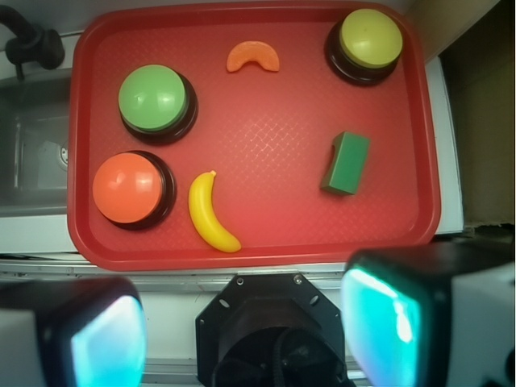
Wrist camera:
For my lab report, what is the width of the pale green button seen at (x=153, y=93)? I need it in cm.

6.8 cm.

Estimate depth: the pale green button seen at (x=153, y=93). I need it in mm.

265 mm.

